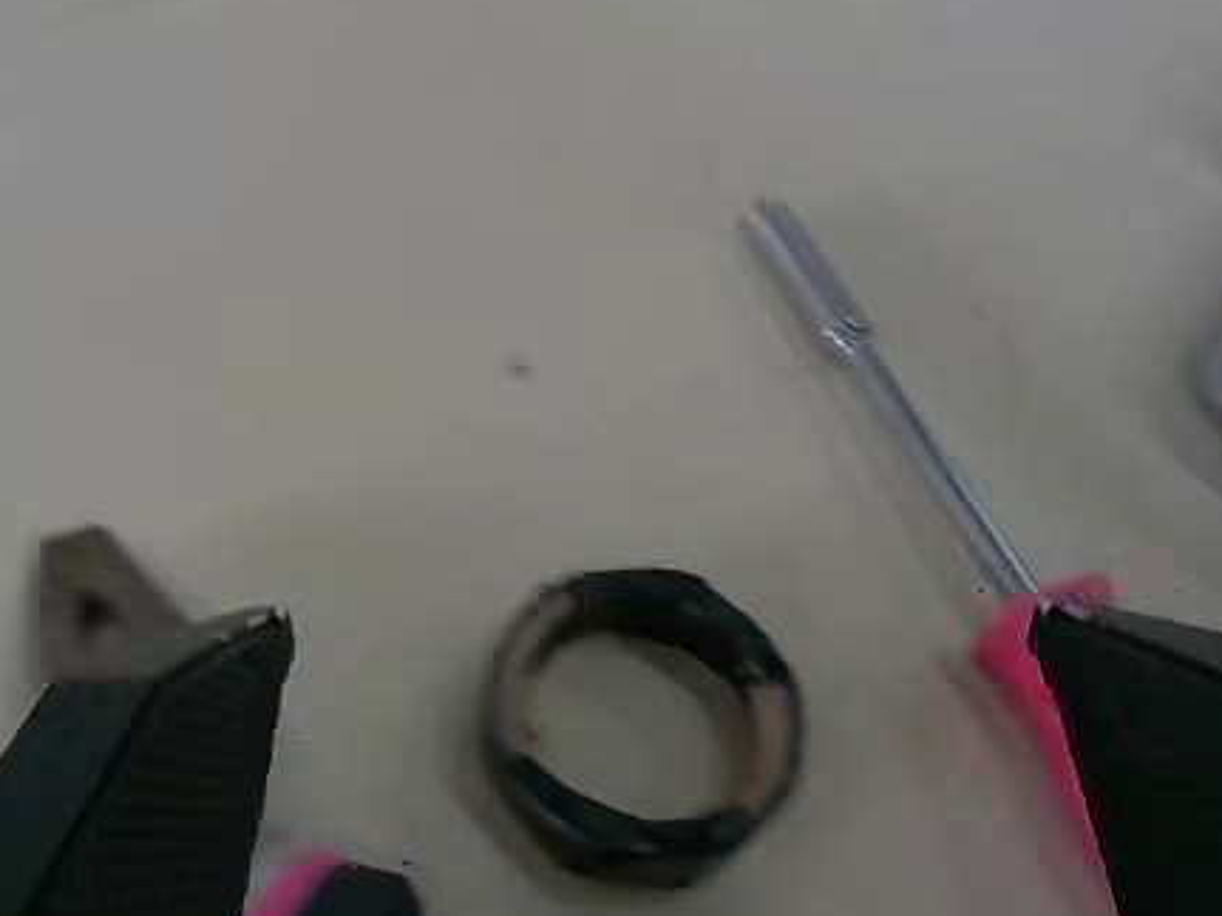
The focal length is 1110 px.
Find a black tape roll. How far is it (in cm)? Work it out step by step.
Position in the image: (662, 605)
Edges: (523, 610), (750, 837)
Apparent size = √((750 - 523)² + (837 - 610)²) = 321 px
Actual size ≈ 4.2 cm
Depth = focal length × actual size / apparent size = 1110 × 4.2 / 321 = 14.5 cm
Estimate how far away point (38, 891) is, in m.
0.059
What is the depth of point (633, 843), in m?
0.132
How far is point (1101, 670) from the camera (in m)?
0.091
